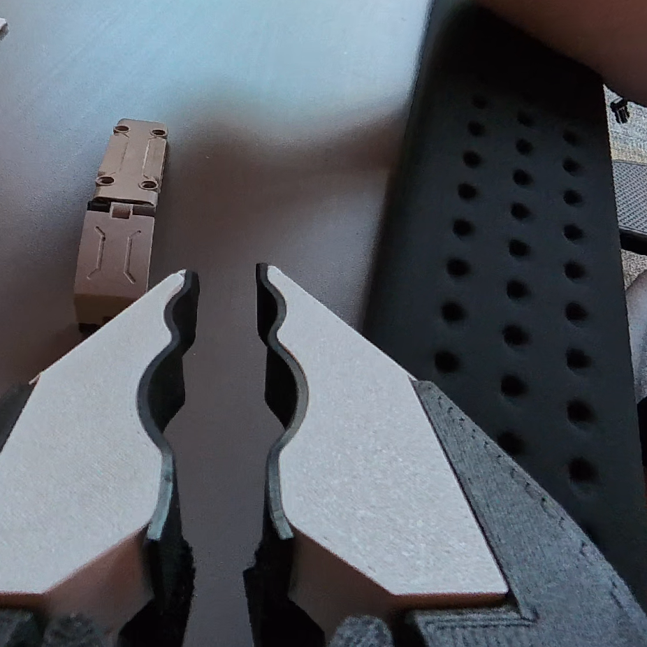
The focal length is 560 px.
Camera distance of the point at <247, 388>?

Approx. 7.8 inches.

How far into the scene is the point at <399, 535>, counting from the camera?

Approx. 2.9 inches.

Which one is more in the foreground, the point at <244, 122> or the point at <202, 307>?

The point at <202, 307>.

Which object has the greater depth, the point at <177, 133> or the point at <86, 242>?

The point at <177, 133>.

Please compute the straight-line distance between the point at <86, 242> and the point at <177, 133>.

Approx. 4.0 inches.

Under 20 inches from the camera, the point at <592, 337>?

Yep.

